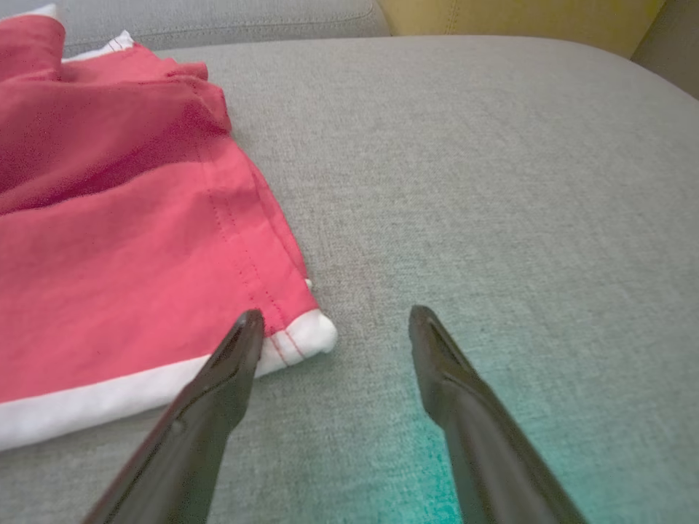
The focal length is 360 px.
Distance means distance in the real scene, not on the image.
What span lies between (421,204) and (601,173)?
9.9 centimetres

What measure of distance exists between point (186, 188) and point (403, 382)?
0.105 m

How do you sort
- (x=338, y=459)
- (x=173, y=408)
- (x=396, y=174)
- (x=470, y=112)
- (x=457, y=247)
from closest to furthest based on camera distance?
(x=173, y=408), (x=338, y=459), (x=457, y=247), (x=396, y=174), (x=470, y=112)

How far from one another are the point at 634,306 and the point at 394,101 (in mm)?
154

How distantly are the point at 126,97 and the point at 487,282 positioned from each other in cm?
15.2

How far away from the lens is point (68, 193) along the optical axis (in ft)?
0.429

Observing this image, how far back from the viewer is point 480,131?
198 mm

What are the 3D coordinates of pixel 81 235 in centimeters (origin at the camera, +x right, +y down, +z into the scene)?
(-9.1, -0.9, 11.7)

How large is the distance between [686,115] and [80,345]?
35.5 cm

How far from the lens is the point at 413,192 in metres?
0.161

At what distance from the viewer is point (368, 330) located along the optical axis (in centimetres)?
11.7

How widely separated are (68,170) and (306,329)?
0.351ft

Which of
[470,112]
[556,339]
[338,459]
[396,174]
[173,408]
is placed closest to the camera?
[173,408]

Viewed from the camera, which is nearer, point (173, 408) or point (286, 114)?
point (173, 408)

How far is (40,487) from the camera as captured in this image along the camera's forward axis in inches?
3.19

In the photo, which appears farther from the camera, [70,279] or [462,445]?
[70,279]

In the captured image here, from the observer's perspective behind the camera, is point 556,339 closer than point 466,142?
Yes

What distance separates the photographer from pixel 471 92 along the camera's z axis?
0.749 ft

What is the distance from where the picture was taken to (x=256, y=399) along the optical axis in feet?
0.329

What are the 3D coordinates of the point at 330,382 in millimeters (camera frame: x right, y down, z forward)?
(-6, 36, 106)

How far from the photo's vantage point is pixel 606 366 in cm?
11.8

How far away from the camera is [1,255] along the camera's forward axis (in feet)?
0.351

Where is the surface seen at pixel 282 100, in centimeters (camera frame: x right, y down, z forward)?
(-3.7, -8.9, 20.5)
